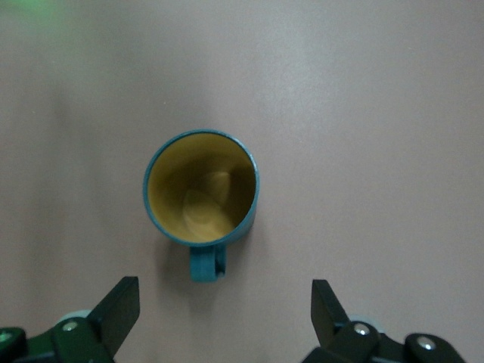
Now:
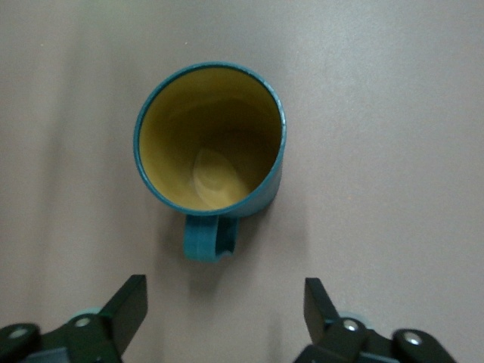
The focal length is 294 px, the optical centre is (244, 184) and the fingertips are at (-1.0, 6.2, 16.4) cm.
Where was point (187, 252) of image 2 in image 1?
[193, 276]
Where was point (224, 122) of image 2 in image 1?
[205, 167]
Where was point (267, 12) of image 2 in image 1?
[229, 74]
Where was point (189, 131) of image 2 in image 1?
[178, 178]
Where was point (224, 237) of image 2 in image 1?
[217, 262]
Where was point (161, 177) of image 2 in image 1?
[164, 219]
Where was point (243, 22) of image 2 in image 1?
[211, 83]
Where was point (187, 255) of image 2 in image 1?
[193, 279]
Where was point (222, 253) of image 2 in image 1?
[219, 274]
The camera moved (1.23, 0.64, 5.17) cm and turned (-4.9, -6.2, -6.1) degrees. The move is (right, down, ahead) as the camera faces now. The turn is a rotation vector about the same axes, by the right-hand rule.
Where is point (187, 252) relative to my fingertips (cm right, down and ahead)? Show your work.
In image 1: (193, 276)
Lens distortion: small
Without the rotation = (193, 276) rotated by (4.9, 6.2, 6.1) degrees = (218, 244)
Shift in x = 218 − 187 = 31 px
Pixels from centre = 218 − 244 = -26 px
Depth = (focal length × move right − pixels from centre × move ahead) ÷ shift = (294 × 1.23 − (-26) × 5.17) ÷ 31 = (361.62 − (-134.42)) ÷ 31 = 496.04 ÷ 31 = 16.0 cm
Right of the camera = (x − centre x) × depth ÷ focal length = (187 − 244) × 16.0 ÷ 294 = -3.1 cm
Down from the camera = (y − centre y) × depth ÷ focal length = (252 − 184) × 16.0 ÷ 294 = 3.7 cm
Offset = (right, down, depth) − fingertips = (-3.1, 3.7, 16.0) − (-1.0, 6.2, 16.4) = (-2.1, -2.5, -0.4) cm
Would the fingertips close on that exact spot? no
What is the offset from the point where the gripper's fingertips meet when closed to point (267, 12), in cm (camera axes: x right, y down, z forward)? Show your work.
In image 1: (229, 74)
Lens distortion: small
Without the rotation = (229, 74) rotated by (4.9, 6.2, 6.1) degrees = (274, 45)
Shift in y = 45 − 12 = 33 px
Pixels from centre = 45 − 184 = -139 px
Depth = (focal length × move down − pixels from centre × move ahead) ÷ shift = (294 × 0.64 − (-139) × 5.17) ÷ 33 = (188.16 − (-718.63)) ÷ 33 = 906.79 ÷ 33 = 27.5 cm
Right of the camera ≈ 2.2 cm
Down from the camera ≈ -16.3 cm
Offset = (right, down, depth) − fingertips = (2.2, -16.3, 27.5) − (-1.0, 6.2, 16.4) = (3.2, -22.5, 11.1) cm
Would the fingertips close on that exact spot? no
